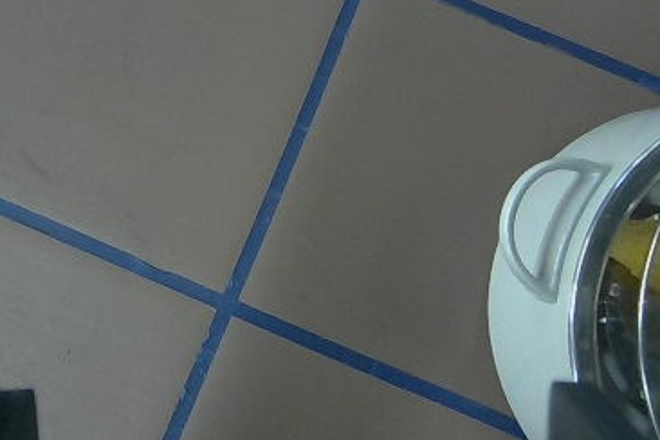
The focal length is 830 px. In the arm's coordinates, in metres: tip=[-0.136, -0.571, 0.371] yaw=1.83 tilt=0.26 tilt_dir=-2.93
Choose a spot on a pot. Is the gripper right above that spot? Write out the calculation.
Pot: at (550, 256)
Going straight down, the gripper lands at: (235, 284)
Gap right in the picture ≈ 0.156 m
Gap up in the picture ≈ 0.019 m
Picture right, in the arm's axes = (cos(yaw), sin(yaw)) = (cos(1.83), sin(1.83)) = (-0.256, 0.967)
Picture up, in the arm's axes = (-sin(yaw), cos(yaw)) = (-0.967, -0.256)
Move = gap right · picture right + gap up · picture up = 0.156 · (-0.256, 0.967) + 0.019 · (-0.967, -0.256) = (-0.058, 0.146) m
New position = tip + move = (-0.136, -0.571) + (-0.058, 0.146) = (-0.194, -0.425) m
Distance to move = √((-0.058)² + 0.146²) = 0.157 m
Lined up (within 0.02 m)? 0.157 ≥ 0.02, so no
